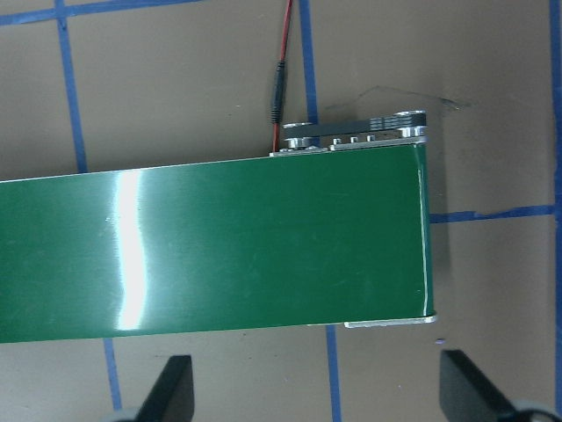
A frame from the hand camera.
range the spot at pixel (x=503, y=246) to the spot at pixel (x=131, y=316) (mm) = 374
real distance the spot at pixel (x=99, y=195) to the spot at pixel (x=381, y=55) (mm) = 296
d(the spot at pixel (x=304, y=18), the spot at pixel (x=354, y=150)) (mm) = 150
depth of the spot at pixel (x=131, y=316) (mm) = 371
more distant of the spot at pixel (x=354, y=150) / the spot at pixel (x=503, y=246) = spot at pixel (x=503, y=246)
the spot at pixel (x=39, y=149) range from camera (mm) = 419
